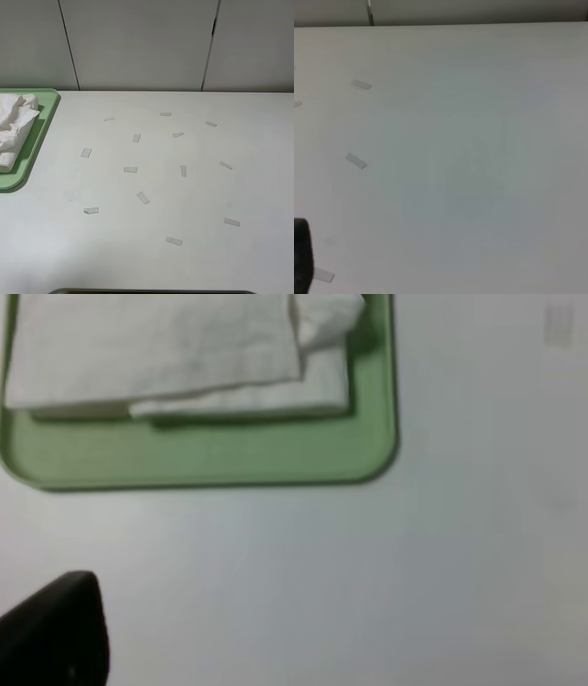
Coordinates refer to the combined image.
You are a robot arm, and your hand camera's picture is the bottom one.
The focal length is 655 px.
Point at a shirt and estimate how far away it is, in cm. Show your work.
Position in the image: (173, 296)
Edge pixels: (21, 298), (289, 298)
Apparent size = 289 - 21 = 268 px
True size ≈ 18.7 cm
Distance from the camera = focal length · true size / apparent size = 655 · 18.7 / 268 = 45.7 cm
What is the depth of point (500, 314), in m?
0.445
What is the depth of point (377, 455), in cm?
43.3
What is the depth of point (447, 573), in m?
0.416
